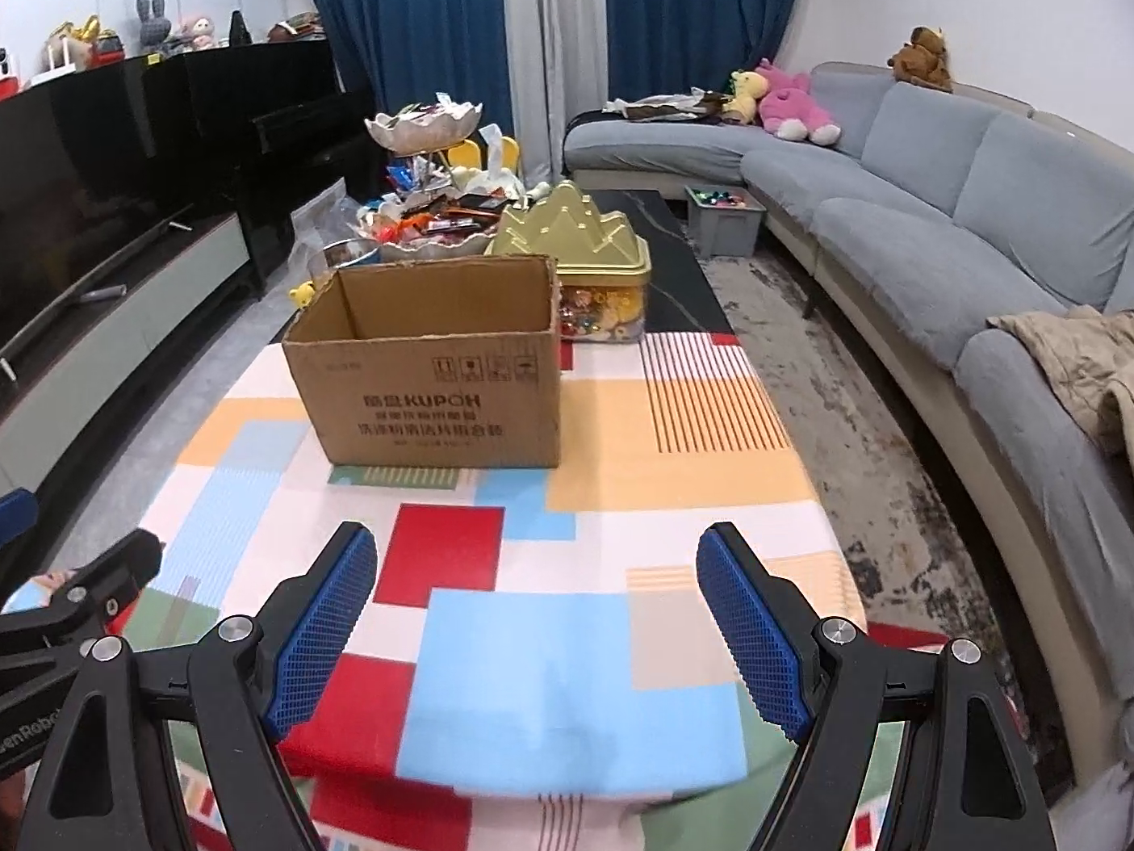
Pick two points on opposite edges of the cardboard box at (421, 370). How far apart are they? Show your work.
Physical span ≈ 20.6 cm
Opposite edges: (421, 262), (421, 466)
Span in pixels = 466 - 262 = 204 px
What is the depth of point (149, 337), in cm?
119.9
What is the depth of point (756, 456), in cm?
45.5
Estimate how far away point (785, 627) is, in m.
0.078
